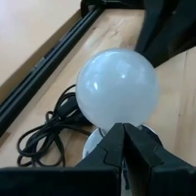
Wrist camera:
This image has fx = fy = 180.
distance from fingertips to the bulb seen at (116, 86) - 2.8 centimeters
